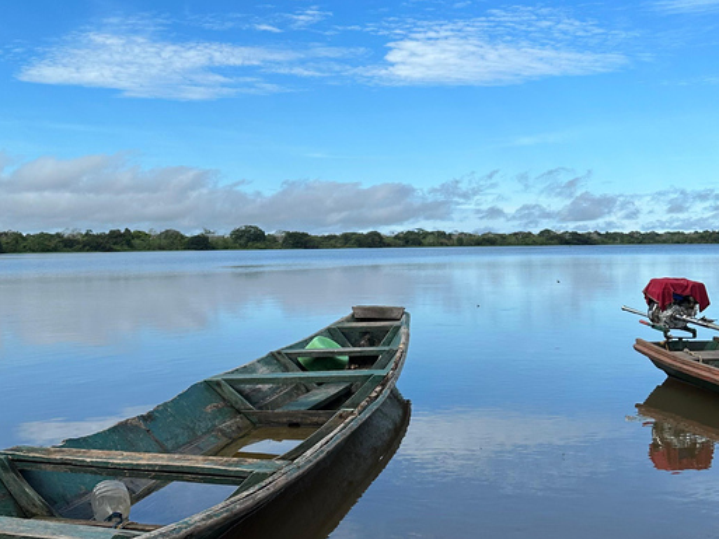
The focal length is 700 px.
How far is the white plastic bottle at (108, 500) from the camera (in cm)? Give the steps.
Opposite edges: (115, 479), (115, 527)
Physical size: about 34.6 cm
Size in pixels = 527 - 479 = 48 px
Distance = focal length * physical size / size in pixels = 700 * 34.6 / 48 = 504.6 cm
